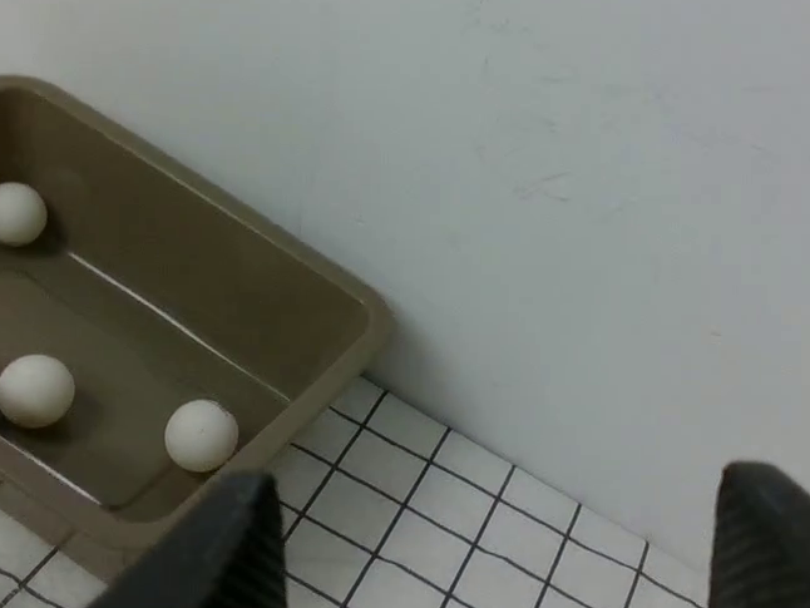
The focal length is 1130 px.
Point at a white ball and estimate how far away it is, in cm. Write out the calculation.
Pixel: (35, 389)
Edges: (35, 355), (35, 428)
Apparent span = 428 - 355 = 73 px
Real span ≈ 4.0 cm
Depth = focal length · real span / apparent span = 1130 · 4.0 / 73 = 61.9 cm
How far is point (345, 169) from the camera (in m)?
0.662
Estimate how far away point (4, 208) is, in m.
0.704
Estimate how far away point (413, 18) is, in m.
0.590
